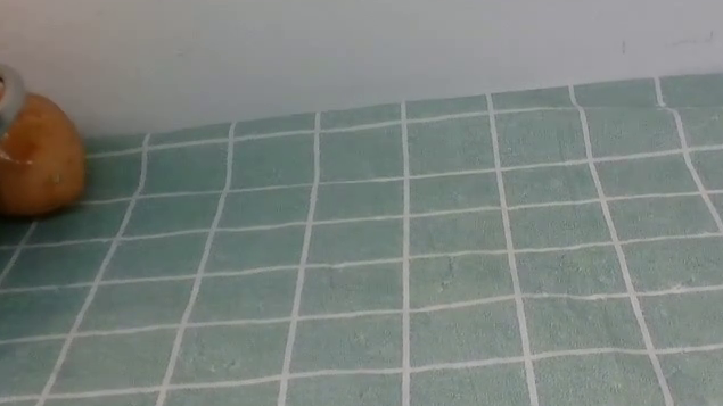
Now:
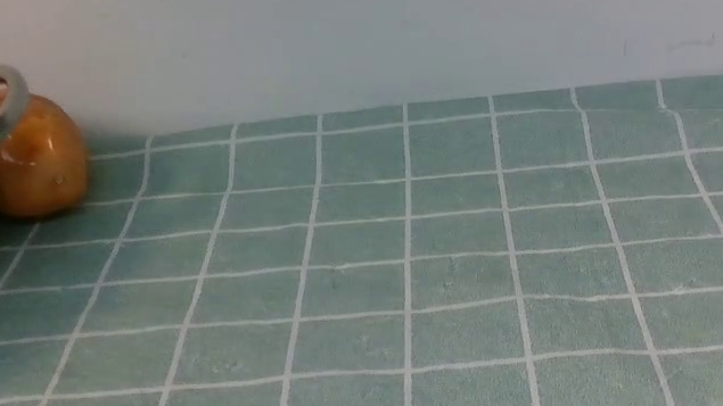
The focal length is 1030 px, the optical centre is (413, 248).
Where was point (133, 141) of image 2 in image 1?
[131, 139]
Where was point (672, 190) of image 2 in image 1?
[671, 188]
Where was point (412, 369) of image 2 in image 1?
[410, 368]
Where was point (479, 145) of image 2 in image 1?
[478, 143]
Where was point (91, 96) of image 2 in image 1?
[88, 94]
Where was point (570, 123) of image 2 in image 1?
[569, 121]
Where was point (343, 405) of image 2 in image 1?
[341, 404]
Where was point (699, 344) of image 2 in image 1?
[698, 343]
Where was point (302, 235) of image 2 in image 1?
[300, 234]
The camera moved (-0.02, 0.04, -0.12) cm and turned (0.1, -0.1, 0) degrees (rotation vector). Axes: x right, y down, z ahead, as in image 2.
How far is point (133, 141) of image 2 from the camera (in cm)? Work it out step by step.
In image 1: (131, 139)
Lens distortion: small
With the camera's turn undone = (131, 139) rotated by (-0.1, 0.1, 0) degrees = (133, 141)
Shift in x = 133 - 133 = 0 px, too small to triangulate
Depth by eye: about 59.9 cm
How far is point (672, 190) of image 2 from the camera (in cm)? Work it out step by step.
In image 1: (671, 188)
Lens distortion: small
With the camera's turn undone = (671, 188) rotated by (-0.1, 0.1, 0) degrees = (673, 190)
Shift in x = 673 - 672 = 1 px, too small to triangulate
Depth by eye: about 46.6 cm
